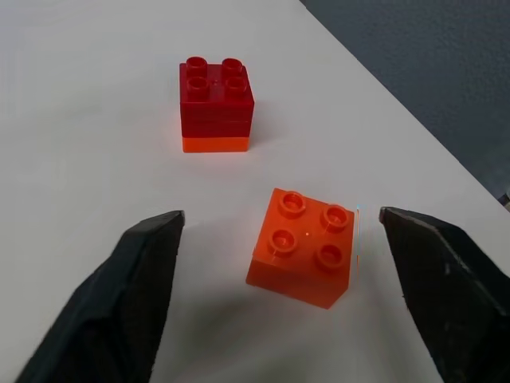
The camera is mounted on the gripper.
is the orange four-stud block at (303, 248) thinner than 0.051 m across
Yes.

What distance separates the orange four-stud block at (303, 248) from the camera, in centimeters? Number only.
10.4

